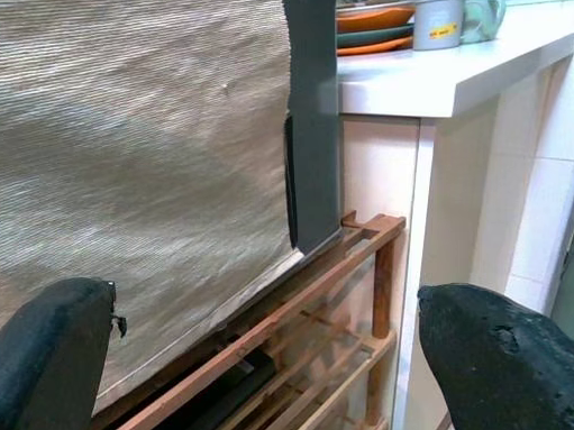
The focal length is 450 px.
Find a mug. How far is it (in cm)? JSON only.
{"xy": [437, 21], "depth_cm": 82.3}
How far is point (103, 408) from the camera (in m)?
0.304
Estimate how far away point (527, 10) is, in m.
0.878
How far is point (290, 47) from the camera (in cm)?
35.0
